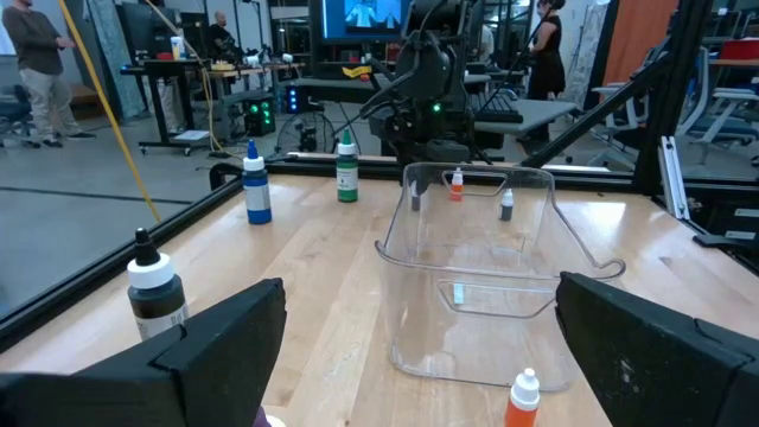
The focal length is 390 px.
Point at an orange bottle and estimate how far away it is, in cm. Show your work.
Position in the image: (525, 389)
Edge pixels: (510, 396), (539, 401)
Span in pixels = sqrt((539 - 510)^2 + (401 - 396)^2) = 29 px
True span: about 1.7 cm
Depth = focal length * true span / span in pixels = 390 * 1.7 / 29 = 22.9 cm
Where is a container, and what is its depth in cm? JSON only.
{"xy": [470, 342], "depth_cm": 28.6}
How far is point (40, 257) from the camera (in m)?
2.009
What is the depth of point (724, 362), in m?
0.059
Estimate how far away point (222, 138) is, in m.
3.920
